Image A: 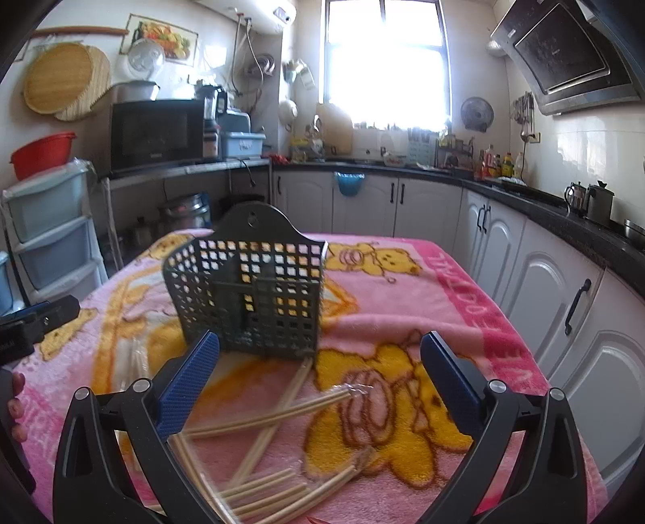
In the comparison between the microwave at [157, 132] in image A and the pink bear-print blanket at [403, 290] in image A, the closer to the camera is the pink bear-print blanket.
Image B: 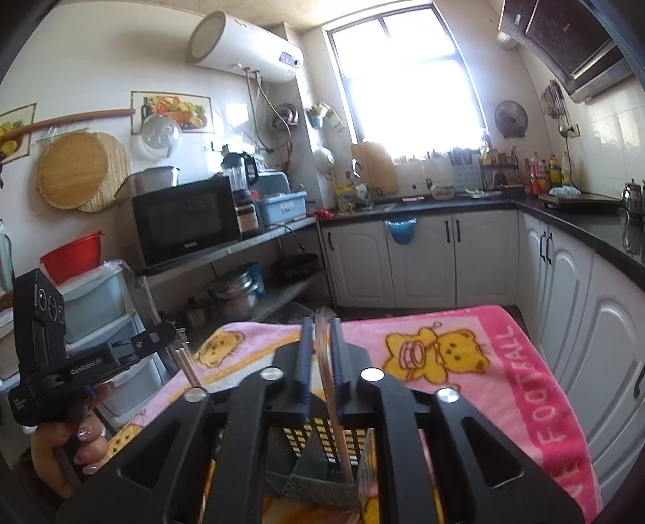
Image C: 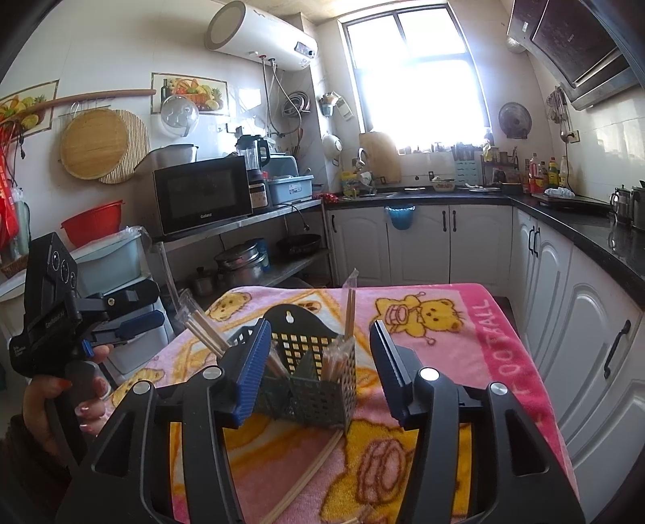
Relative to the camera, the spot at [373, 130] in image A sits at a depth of 181.0 cm.
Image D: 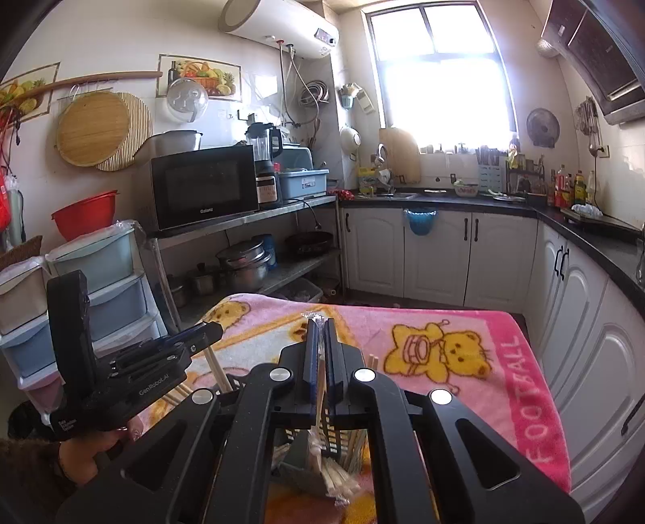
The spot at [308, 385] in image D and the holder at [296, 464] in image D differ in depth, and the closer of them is the spot at [308, 385] in image D.
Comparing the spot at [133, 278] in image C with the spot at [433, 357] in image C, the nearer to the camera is the spot at [433, 357] in image C.
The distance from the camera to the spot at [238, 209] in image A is 27.2 cm.
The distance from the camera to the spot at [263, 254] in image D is 109.5 cm.
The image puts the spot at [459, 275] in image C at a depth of 138.7 cm.
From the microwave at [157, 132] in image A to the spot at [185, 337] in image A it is 80.3 cm.
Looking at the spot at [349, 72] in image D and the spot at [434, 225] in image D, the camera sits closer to the spot at [434, 225] in image D.
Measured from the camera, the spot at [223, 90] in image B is 132.8 cm away.
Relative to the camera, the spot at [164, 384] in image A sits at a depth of 6.6 cm.
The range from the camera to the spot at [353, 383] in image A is 23.6 cm.
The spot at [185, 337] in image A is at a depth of 27.1 cm.
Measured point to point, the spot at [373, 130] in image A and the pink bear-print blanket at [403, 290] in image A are 183.7 cm apart.
